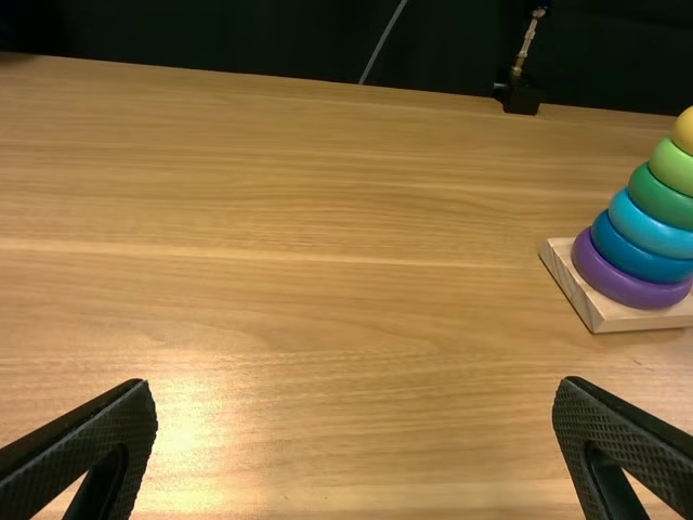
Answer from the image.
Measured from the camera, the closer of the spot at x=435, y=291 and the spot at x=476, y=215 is the spot at x=435, y=291.
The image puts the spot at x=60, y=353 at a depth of 9 inches.
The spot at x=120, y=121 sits 17 inches from the camera.
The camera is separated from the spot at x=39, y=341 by 9 inches.
